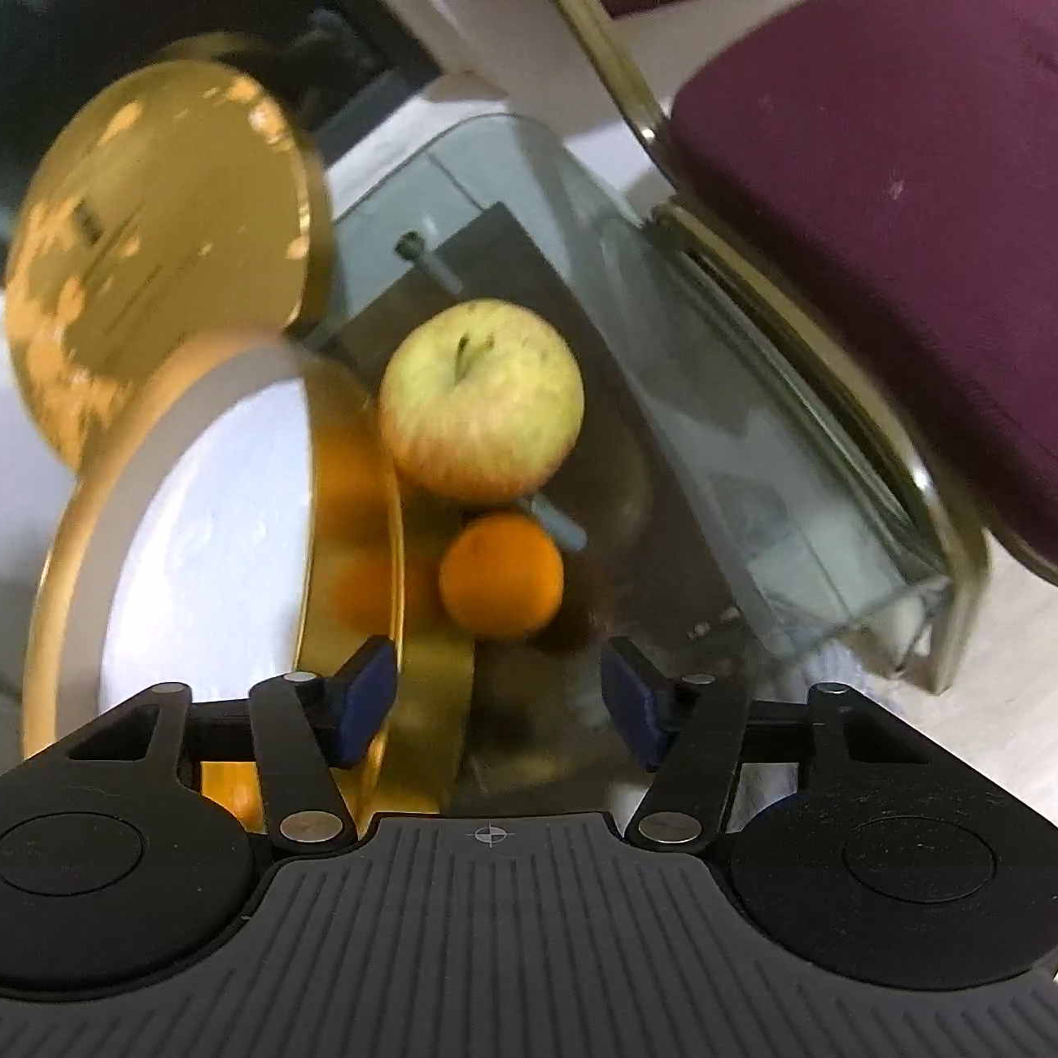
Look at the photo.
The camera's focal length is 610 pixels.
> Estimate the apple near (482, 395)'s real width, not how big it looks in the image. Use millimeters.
Approximately 75 mm.
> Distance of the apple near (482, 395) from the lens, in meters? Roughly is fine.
Approximately 0.20 m.
